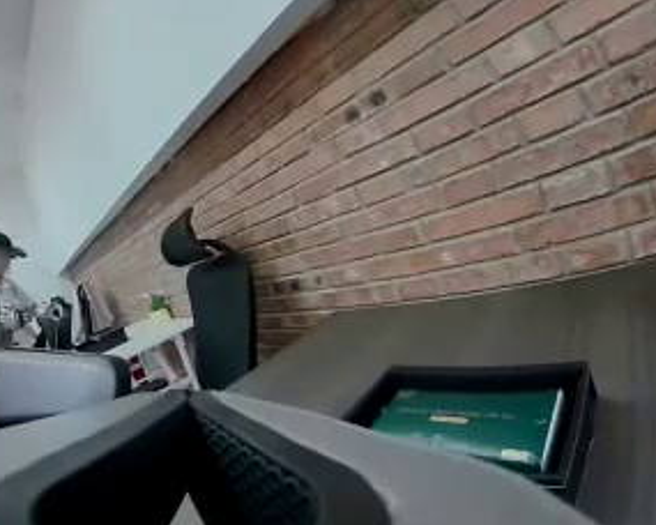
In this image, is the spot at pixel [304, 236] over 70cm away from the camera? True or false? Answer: true
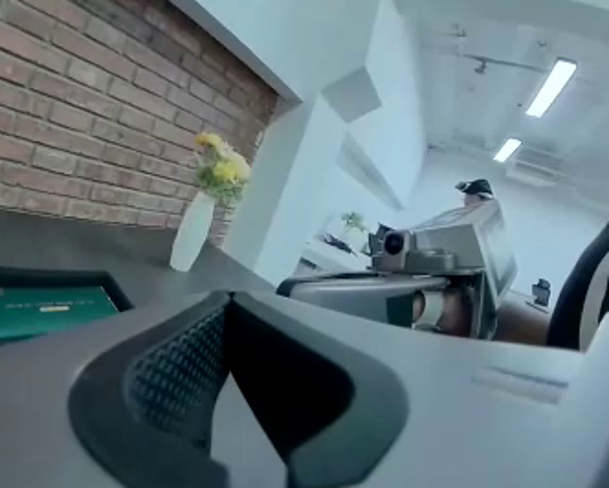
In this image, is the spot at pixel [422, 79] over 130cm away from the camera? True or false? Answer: true
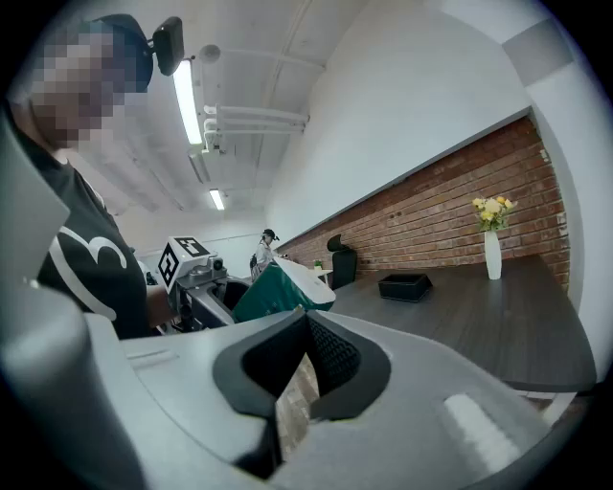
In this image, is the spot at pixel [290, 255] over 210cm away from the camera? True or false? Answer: true
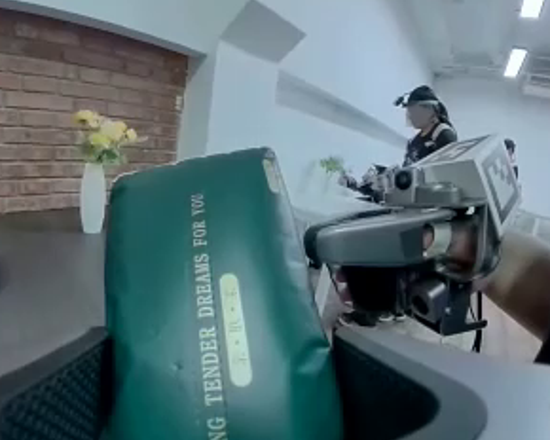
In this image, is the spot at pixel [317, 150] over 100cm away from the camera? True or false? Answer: true
